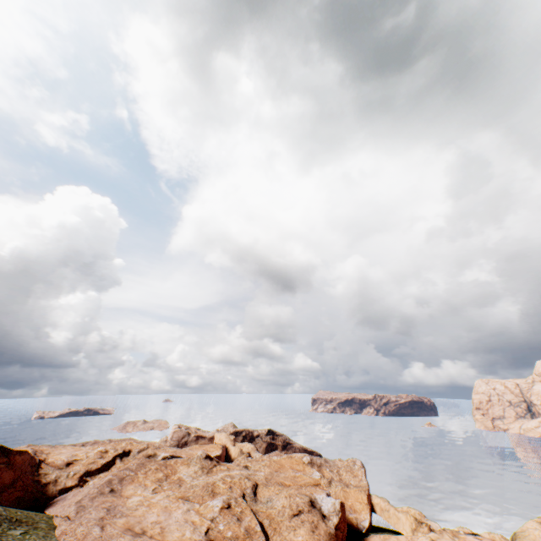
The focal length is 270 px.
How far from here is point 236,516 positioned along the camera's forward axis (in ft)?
108

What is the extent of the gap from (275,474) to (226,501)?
1558 centimetres

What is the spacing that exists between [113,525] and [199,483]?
18115 millimetres

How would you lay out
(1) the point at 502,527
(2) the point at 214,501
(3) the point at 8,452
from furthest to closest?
(1) the point at 502,527, (3) the point at 8,452, (2) the point at 214,501

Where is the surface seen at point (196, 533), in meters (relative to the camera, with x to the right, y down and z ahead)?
(-8.02, 28.53, 29.31)

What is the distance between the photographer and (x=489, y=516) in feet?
188

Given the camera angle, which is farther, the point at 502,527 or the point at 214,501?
the point at 502,527

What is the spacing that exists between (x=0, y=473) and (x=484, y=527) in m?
84.9

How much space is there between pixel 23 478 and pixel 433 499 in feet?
276

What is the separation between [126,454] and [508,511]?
86.9 metres

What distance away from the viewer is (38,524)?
96.9ft

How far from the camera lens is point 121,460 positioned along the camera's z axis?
60.1 meters

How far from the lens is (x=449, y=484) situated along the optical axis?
74312 millimetres

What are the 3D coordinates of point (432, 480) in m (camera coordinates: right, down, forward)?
(46.15, 59.89, 77.12)

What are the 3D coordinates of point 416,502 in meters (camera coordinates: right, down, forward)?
(34.18, 54.39, 63.41)

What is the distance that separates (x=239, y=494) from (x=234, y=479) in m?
4.52

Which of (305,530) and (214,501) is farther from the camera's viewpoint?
(214,501)

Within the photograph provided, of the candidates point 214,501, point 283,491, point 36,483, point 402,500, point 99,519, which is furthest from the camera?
point 402,500

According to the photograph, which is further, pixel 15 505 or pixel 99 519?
pixel 15 505

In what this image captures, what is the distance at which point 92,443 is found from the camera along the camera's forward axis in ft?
262

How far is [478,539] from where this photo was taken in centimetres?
2458

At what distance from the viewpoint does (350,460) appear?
2677 inches

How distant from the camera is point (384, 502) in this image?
51.4 meters
